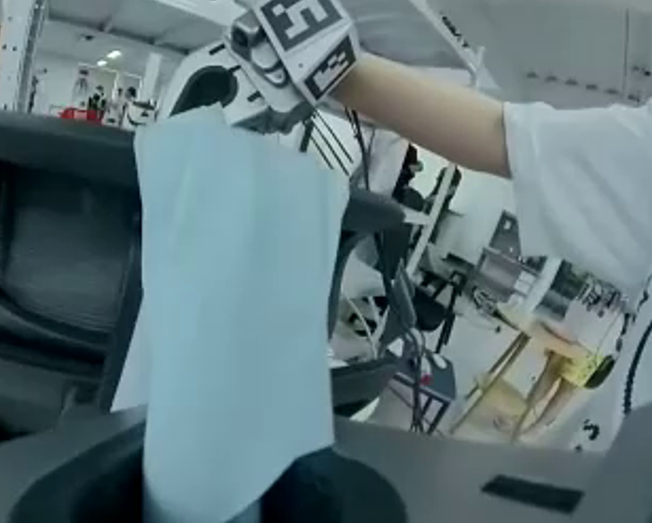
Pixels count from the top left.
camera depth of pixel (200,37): 0.783 metres
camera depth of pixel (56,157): 0.096 metres
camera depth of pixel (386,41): 1.553 metres
